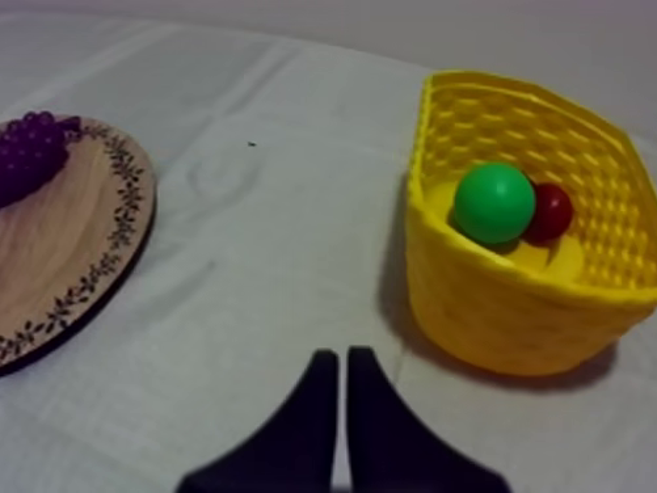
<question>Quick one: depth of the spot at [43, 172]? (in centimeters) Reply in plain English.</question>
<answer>Relative to the camera, the spot at [43, 172] sits at a depth of 38.6 cm.</answer>
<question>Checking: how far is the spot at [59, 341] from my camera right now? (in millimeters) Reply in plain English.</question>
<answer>The distance from the camera to the spot at [59, 341] is 293 mm.</answer>
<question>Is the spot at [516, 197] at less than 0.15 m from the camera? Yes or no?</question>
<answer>No.</answer>
